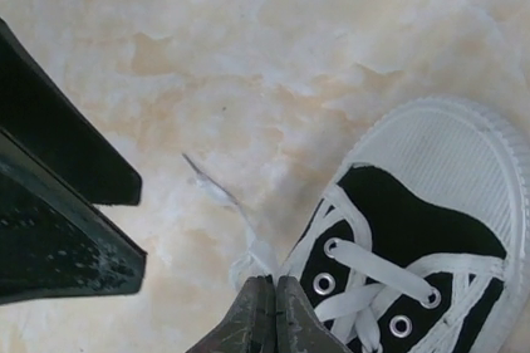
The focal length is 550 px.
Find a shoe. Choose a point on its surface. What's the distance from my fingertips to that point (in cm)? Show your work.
Where the fingertips would meet: at (274, 289), depth ≈ 14.9 cm
Shoe: at (412, 261), depth ≈ 21.7 cm
Forward = object depth - fingertip depth = 21.7 - 14.9 = 6.8 cm
Right of the fingertips ≈ 5.3 cm
Down from the fingertips ≈ -0.2 cm
Total distance = √(forward² + right² + down²) = √(6.8² + 5.3² + (-0.2)²) = 8.6 cm
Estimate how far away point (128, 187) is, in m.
0.203
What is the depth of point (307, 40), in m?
0.301
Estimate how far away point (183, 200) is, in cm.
31.4
